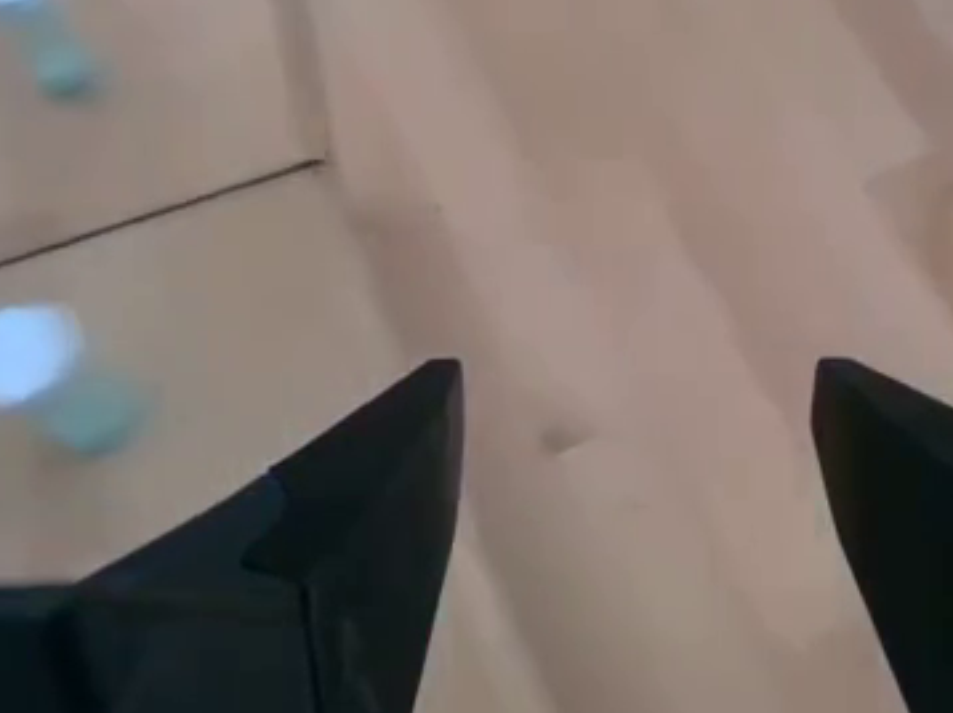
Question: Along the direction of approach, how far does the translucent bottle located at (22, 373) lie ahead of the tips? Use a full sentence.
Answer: The axial distance from the jaws to the translucent bottle located at (22, 373) is 0.092 metres.

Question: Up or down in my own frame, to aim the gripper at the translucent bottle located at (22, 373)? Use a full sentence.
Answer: For pointing at the translucent bottle located at (22, 373), the required vertical shift in the gripper's frame is down.

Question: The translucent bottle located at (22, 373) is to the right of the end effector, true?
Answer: no

